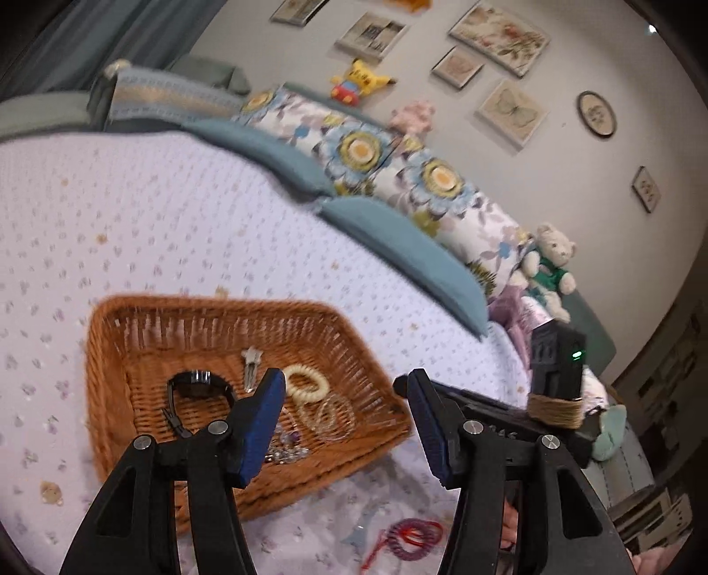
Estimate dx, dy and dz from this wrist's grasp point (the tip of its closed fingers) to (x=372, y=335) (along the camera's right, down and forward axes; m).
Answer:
(0.046, 0.029, 0.391)

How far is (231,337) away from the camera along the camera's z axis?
267mm

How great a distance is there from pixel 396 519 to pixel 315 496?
9.3 cm

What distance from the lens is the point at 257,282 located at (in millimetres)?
407

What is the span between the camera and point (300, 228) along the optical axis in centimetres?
66.6

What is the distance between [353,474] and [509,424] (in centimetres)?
17.6

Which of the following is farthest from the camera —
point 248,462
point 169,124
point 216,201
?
point 169,124

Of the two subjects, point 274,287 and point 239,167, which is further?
point 239,167

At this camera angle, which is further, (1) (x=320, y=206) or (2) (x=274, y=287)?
(1) (x=320, y=206)

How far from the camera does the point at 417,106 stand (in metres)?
0.98

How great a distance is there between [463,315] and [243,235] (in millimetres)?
628

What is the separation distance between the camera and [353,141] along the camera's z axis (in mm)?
920

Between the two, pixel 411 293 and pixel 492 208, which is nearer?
pixel 411 293

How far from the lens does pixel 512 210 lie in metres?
1.08

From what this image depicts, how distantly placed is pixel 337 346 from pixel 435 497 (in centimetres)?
23.1

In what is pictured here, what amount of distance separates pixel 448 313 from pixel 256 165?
75.6cm

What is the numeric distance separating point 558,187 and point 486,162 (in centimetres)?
40.4

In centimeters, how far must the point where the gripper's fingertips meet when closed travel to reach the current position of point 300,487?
9.9

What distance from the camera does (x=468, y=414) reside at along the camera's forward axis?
0.16m

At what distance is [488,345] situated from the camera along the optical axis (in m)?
0.76

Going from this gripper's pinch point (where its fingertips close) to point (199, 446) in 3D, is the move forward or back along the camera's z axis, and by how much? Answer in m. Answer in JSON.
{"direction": "back", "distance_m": 0.067}

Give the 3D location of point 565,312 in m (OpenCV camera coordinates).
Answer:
(0.966, 0.044, 0.931)

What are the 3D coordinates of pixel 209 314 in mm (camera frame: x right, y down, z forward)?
(-135, 12, 241)

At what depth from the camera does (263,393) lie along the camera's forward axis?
95mm

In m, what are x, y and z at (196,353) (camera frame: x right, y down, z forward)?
(-0.154, 0.052, 0.242)

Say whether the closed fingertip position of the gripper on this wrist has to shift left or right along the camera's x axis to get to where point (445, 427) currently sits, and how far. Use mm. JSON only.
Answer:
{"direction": "right", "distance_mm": 31}

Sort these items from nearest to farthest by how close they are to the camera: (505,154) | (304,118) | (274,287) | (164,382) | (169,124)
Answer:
(164,382) → (274,287) → (169,124) → (304,118) → (505,154)
